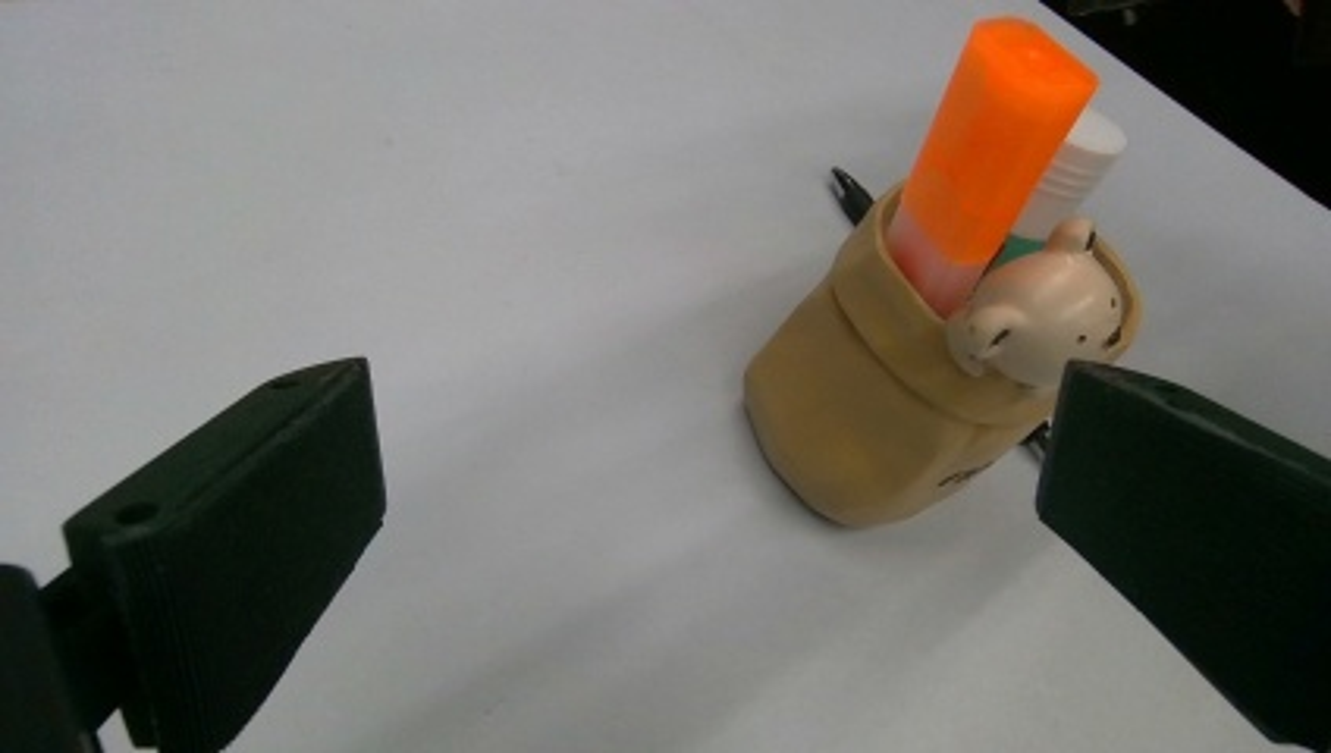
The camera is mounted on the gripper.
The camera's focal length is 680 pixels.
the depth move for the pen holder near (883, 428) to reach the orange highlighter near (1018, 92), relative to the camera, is closer
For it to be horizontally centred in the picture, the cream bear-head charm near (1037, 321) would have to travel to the left.
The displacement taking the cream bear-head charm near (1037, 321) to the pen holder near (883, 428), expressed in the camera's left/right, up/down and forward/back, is 1.6 centimeters to the left, 2.3 centimeters down and 4.1 centimeters forward.
